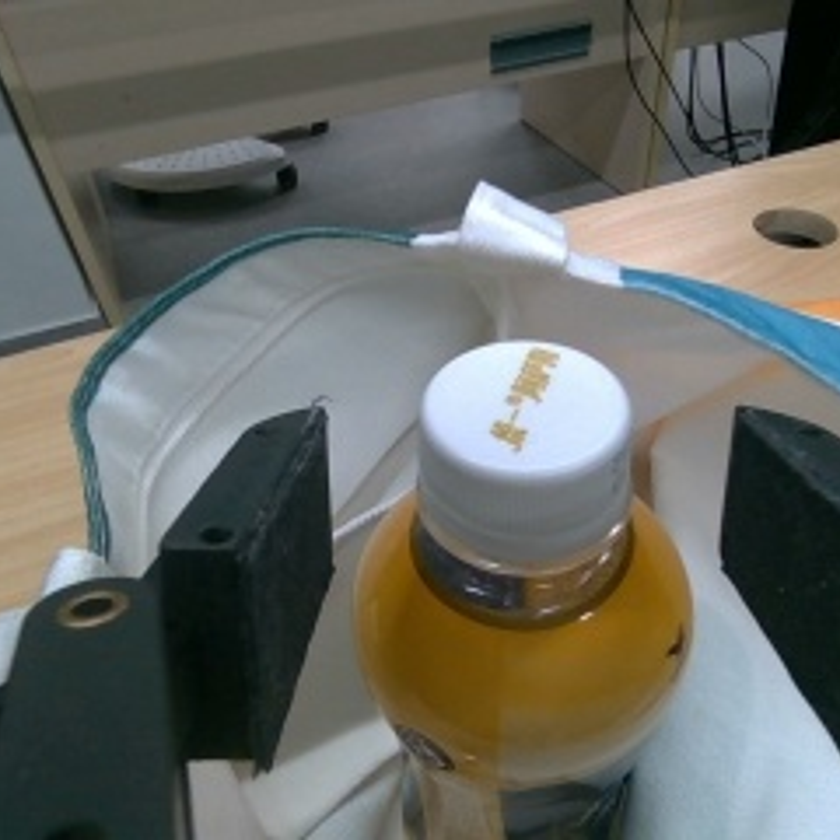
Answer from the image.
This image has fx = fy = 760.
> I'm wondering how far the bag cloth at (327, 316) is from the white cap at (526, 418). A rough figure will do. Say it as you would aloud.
one hundred five millimetres
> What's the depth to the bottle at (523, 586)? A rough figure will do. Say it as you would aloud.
one hundred eight millimetres
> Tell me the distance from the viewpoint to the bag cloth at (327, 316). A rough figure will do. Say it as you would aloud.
one hundred ninety-four millimetres
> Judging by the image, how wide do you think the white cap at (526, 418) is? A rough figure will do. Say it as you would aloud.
twenty-seven millimetres
